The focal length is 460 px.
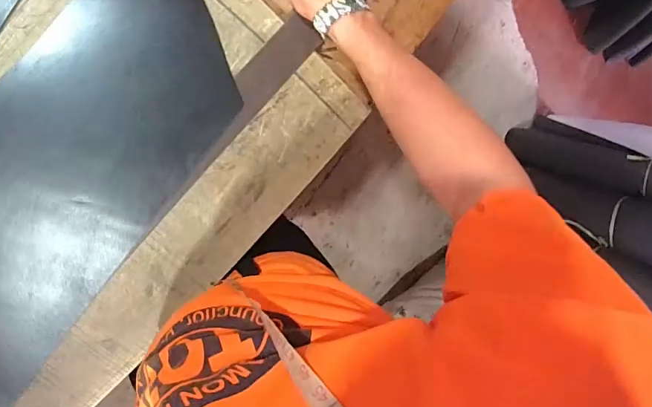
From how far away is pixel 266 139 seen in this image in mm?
519

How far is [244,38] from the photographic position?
477 mm

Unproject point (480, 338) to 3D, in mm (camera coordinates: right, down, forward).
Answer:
(83, 72, 226)

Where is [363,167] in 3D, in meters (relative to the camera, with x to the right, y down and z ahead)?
(0.121, -0.112, 1.471)

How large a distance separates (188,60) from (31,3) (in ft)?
0.632

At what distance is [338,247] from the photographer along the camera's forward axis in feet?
5.071

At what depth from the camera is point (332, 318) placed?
39.1 centimetres

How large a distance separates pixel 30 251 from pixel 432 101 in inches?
18.23

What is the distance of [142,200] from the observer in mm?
483

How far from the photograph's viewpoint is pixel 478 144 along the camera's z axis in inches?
15.11

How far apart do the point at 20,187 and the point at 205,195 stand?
0.216m

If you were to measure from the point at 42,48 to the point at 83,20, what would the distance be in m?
0.056

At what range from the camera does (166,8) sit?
0.444 m

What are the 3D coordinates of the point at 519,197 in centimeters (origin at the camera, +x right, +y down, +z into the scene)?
(14.9, 0.0, 33.0)

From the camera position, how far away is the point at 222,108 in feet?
1.613

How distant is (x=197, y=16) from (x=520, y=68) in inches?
61.86

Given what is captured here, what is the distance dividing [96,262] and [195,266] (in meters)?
0.117

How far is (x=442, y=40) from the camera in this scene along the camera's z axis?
1498 millimetres
